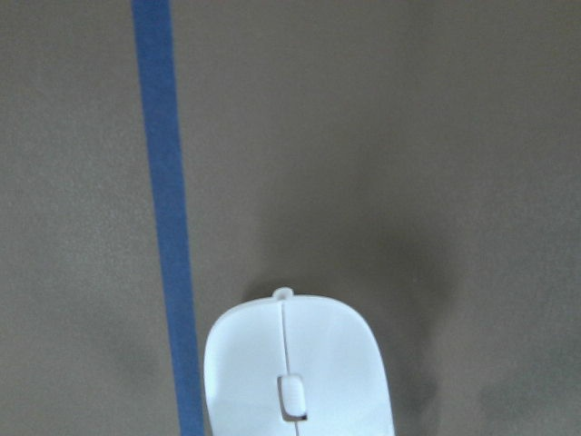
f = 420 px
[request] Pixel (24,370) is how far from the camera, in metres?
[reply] about 0.172 metres
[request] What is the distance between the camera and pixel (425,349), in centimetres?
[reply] about 14.5 centimetres
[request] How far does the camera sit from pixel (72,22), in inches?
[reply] about 4.4 inches
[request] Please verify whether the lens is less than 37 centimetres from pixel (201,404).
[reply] yes
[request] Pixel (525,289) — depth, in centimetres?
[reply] about 13.1 centimetres
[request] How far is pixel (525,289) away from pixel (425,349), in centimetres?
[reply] about 3.8 centimetres
